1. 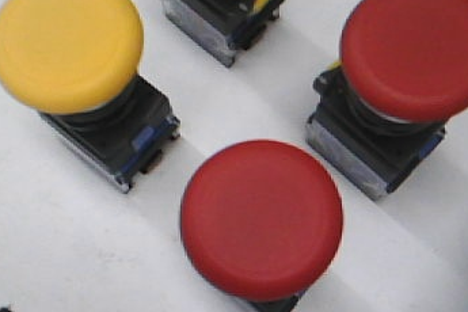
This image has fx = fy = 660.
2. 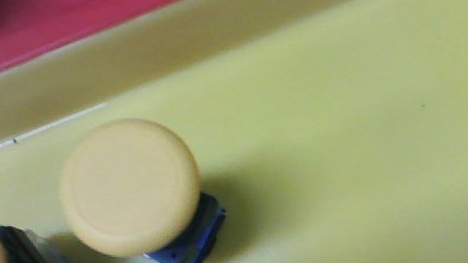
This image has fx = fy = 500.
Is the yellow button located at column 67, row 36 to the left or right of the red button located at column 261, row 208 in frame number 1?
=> Left
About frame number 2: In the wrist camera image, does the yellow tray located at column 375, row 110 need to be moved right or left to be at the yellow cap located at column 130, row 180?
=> Left
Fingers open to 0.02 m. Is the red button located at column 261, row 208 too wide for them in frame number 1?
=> Yes
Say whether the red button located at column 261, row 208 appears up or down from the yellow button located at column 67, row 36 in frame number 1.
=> Down
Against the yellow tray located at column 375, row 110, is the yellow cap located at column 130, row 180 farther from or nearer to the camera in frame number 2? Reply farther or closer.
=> Closer
